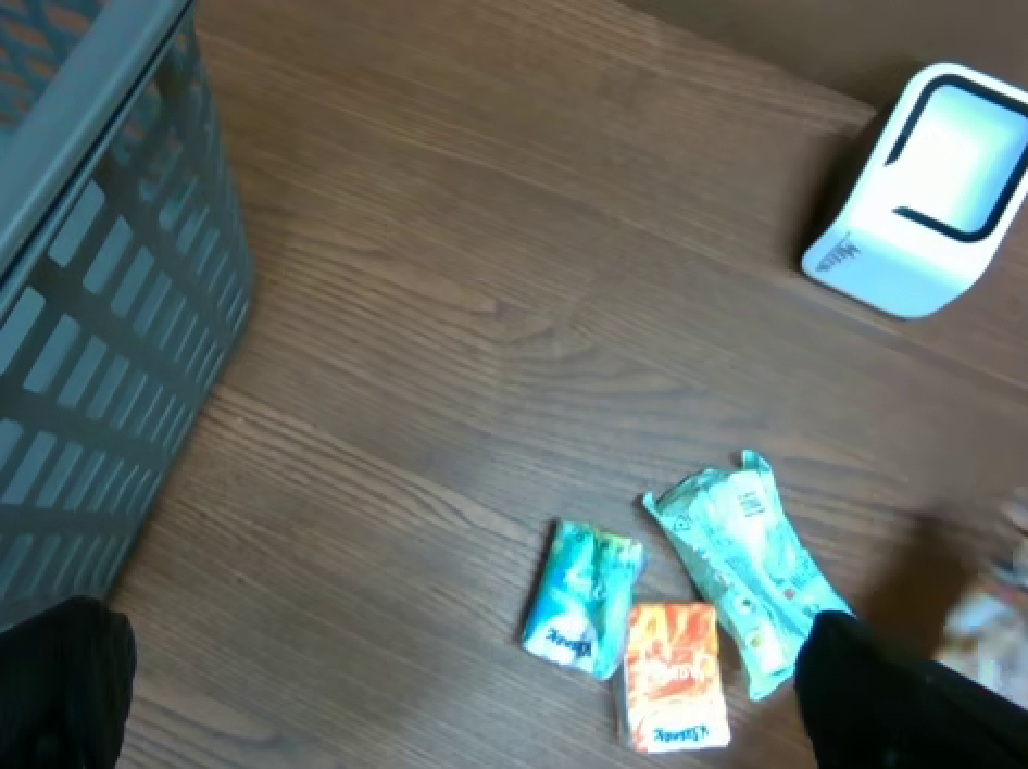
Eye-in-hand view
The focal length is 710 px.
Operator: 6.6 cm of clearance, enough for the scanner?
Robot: no
